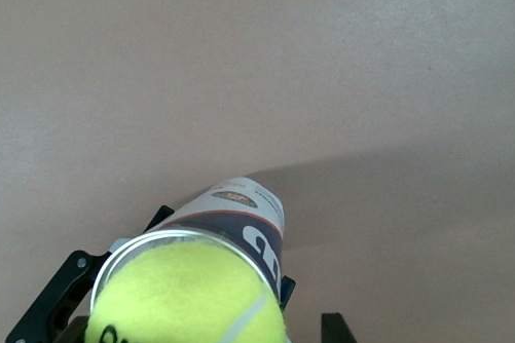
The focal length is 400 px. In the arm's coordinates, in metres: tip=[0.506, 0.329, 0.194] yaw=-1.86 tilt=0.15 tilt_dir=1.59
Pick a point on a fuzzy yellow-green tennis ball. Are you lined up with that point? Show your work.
Fuzzy yellow-green tennis ball: pixel (186, 333)
Spot straight below the gripper: (209, 322)
Gap right in the image ≈ 0.002 m
Gap up in the image ≈ 0.020 m (measured in the arm's xy plane; from this camera angle, the point appears below the landing spot)
Image right, in the arm's axes = (cos(yaw), sin(yaw)) = (cos(-1.86), sin(-1.86)) = (-0.285, -0.958)
Image up, in the arm's axes = (-sin(yaw), cos(yaw)) = (0.958, -0.285)
Move = gap right × image right + gap up × image up = 0.002 × (-0.285, -0.958) + 0.020 × (0.958, -0.285) = (0.019, -0.008) m
New position = tip + move = (0.506, 0.329) + (0.019, -0.008) = (0.525, 0.321) m
Length of the move = √(0.019² + (-0.008)²) = 0.021 m
Lined up (within 0.02 m)? 0.021 ≥ 0.02, so no
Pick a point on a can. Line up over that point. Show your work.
Can: pixel (236, 217)
Spot straight below the gripper: (209, 322)
Gap right in the image ≈ 0.008 m
Gap up in the image ≈ 0.039 m
Image right, in the arm's axes = (cos(yaw), sin(yaw)) = (cos(-1.86), sin(-1.86)) = (-0.285, -0.958)
Image up, in the arm's axes = (-sin(yaw), cos(yaw)) = (0.958, -0.285)
Move = gap right × image right + gap up × image up = 0.008 × (-0.285, -0.958) + 0.039 × (0.958, -0.285) = (0.035, -0.019) m
New position = tip + move = (0.506, 0.329) + (0.035, -0.019) = (0.541, 0.310) m
Length of the move = √(0.035² + (-0.019)²) = 0.040 m
Lined up already (within 0.02 m)? 0.040 ≥ 0.02, so no
